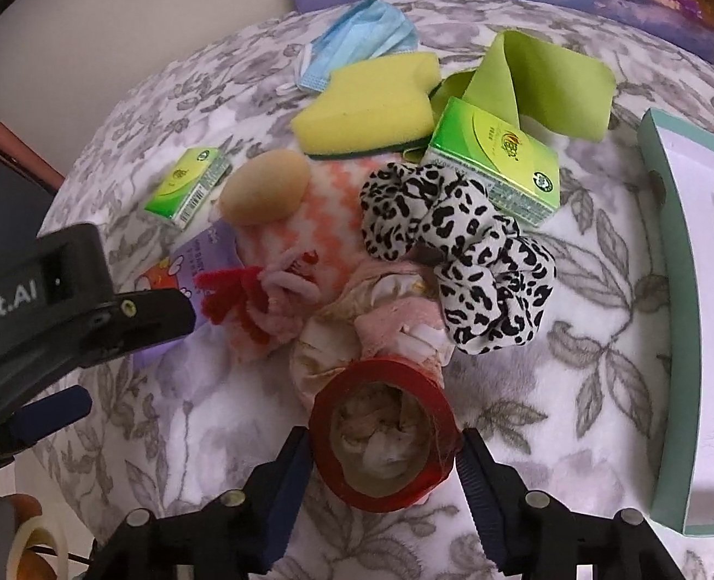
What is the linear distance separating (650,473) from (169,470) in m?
0.26

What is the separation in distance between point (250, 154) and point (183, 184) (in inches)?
2.16

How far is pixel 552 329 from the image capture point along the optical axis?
0.424 ft

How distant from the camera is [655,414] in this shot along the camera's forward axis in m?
0.10

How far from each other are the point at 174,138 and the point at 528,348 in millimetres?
348

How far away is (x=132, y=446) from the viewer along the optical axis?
0.17m

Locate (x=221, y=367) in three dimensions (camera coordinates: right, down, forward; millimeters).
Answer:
(-75, 40, 171)

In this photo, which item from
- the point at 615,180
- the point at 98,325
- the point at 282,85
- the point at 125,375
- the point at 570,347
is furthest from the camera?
the point at 282,85

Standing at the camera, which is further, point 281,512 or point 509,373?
point 509,373

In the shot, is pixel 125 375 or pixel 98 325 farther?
pixel 125 375

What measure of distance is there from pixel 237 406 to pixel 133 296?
0.324 feet

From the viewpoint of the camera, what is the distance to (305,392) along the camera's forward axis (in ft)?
0.43

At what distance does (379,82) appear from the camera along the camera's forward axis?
168 millimetres

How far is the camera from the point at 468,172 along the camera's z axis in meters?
0.13

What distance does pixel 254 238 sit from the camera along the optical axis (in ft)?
0.55

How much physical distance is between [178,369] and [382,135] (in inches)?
6.93

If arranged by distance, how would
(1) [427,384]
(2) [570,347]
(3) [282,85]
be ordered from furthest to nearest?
1. (3) [282,85]
2. (2) [570,347]
3. (1) [427,384]

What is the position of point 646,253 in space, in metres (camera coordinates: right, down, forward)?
(0.148, -0.027, 0.126)

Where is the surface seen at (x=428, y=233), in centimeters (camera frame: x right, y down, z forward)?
(2.5, -2.0, 11.7)

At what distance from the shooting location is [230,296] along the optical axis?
5.56 inches

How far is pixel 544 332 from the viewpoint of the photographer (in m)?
0.13

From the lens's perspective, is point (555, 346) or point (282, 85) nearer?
point (555, 346)

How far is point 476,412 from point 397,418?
1.44 inches
